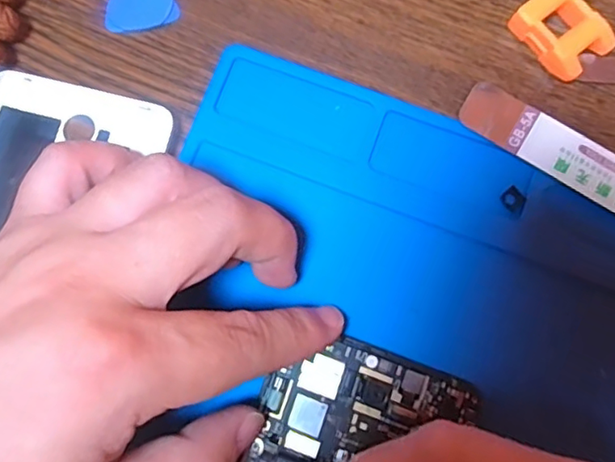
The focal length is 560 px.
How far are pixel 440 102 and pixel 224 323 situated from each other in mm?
123

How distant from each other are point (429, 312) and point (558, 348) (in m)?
0.046

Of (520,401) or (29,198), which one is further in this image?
(520,401)

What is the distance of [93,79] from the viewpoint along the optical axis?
219mm

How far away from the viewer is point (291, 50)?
0.733 feet

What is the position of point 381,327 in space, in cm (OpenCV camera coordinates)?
(2.6, 3.4, 21.5)

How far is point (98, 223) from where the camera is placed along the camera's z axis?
165 mm

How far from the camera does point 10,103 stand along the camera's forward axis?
0.704ft

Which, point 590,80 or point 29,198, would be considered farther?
point 590,80

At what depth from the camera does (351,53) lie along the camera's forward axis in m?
0.225

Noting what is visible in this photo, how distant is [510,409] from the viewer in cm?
21.0

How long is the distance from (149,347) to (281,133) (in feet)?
0.336

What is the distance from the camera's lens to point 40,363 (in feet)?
0.457

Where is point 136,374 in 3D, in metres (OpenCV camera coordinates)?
(-0.044, 0.035, 0.145)

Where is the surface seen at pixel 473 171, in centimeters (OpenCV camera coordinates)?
(6.3, -2.4, 21.9)

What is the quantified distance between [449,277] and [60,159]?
14.6 cm

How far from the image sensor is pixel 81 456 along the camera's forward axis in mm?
141

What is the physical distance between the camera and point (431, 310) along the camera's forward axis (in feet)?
0.710

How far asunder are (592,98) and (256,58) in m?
0.135

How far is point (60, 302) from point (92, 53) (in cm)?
11.8
